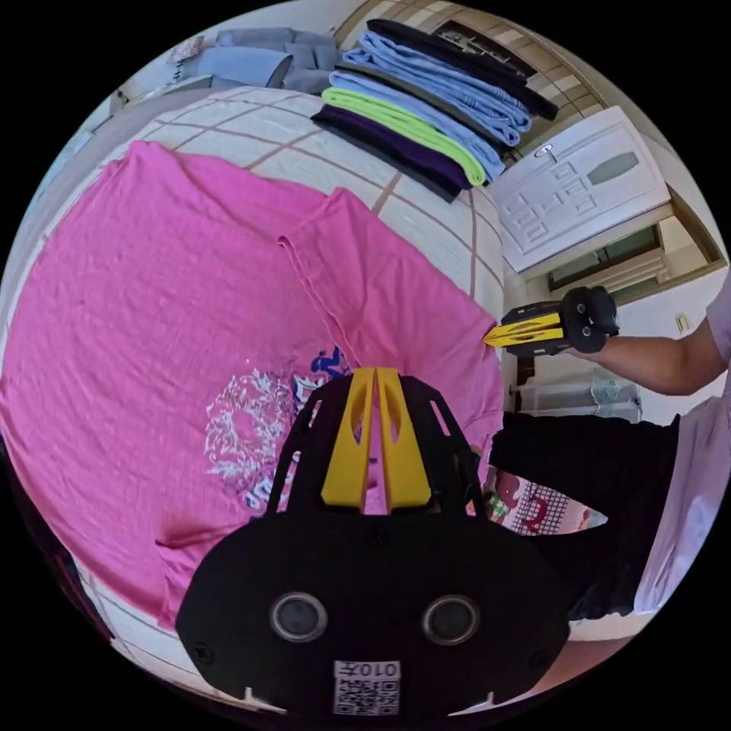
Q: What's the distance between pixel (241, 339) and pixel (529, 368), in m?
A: 1.864 m
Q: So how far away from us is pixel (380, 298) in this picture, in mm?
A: 222 mm
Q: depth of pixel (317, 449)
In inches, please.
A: 3.0 in
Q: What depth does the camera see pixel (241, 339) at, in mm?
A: 165 mm
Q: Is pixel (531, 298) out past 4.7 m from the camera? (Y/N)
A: N
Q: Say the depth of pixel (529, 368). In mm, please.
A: 1418 mm
